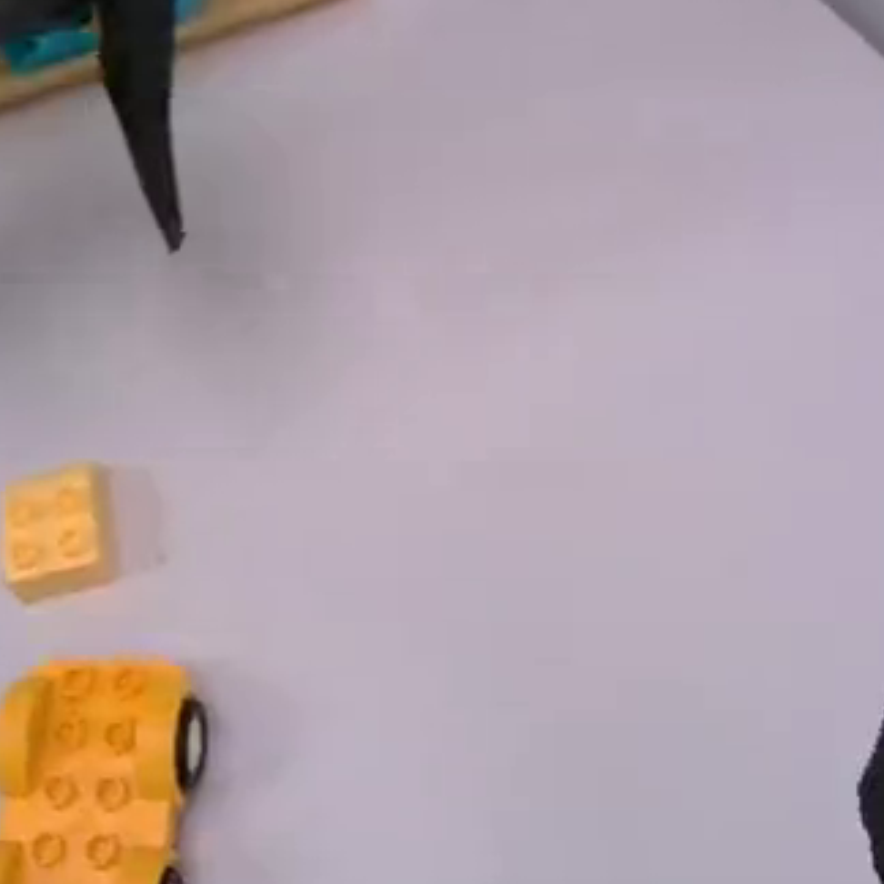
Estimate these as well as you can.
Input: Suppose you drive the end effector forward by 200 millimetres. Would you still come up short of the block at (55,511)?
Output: Yes.
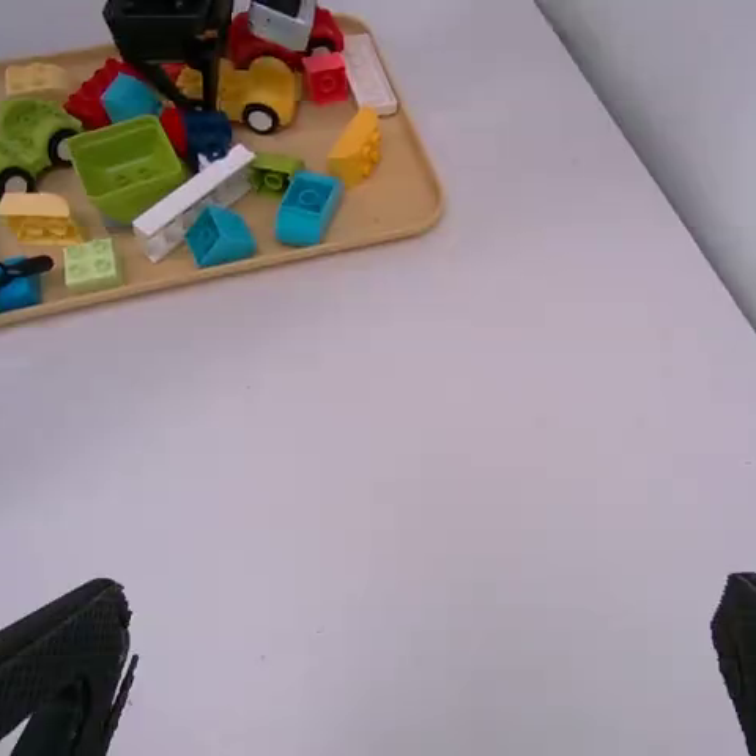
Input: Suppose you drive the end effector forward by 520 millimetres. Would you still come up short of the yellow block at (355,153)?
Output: No.
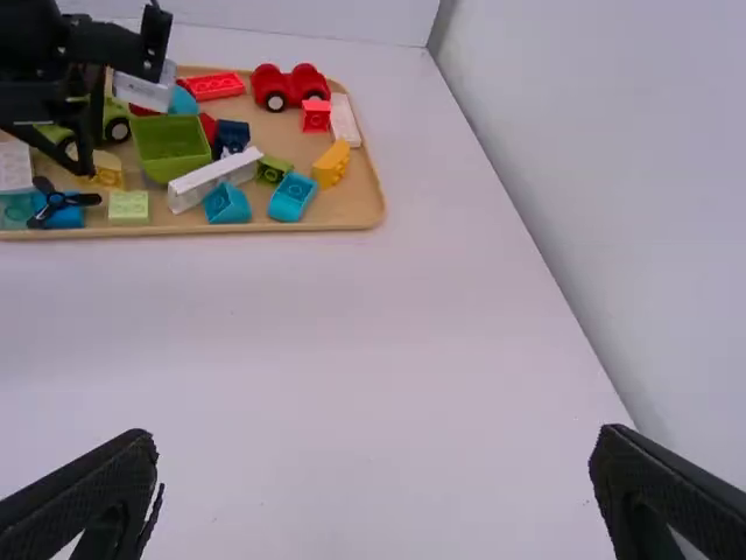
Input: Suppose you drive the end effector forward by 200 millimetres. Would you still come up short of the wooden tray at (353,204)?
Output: Yes.
